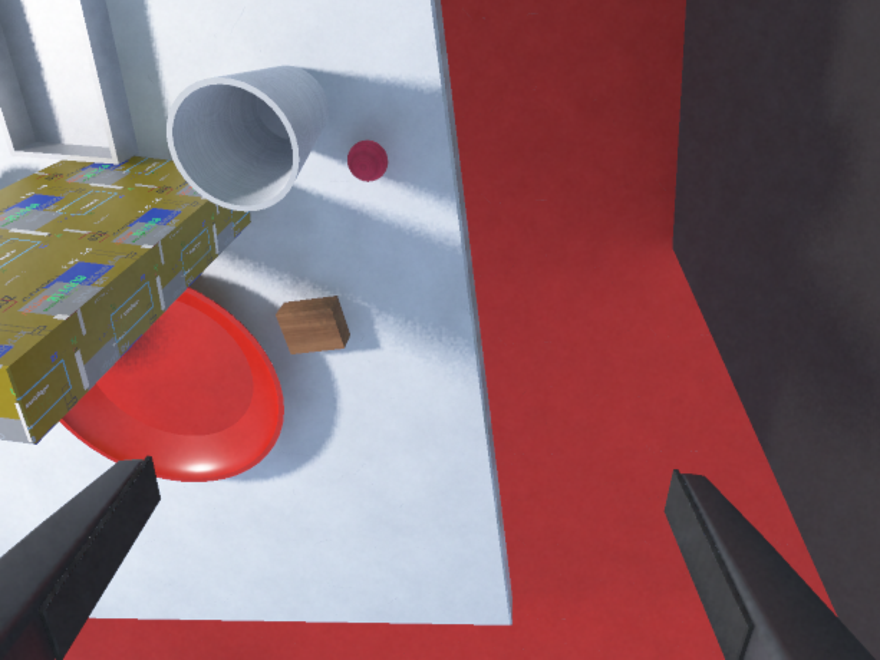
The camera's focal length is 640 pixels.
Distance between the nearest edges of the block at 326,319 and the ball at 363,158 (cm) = 9.6
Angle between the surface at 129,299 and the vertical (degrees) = 0
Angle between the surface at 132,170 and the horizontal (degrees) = 90
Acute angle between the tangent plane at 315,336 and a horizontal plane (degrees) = 0
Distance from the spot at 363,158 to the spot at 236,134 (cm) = 7.4
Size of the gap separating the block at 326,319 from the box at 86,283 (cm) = 6.4
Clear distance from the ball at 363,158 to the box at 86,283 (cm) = 7.2
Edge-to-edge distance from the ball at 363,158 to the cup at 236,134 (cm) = 1.9
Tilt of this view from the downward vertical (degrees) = 33
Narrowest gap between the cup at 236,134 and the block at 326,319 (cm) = 10.8
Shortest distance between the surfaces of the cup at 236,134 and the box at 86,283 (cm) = 2.1
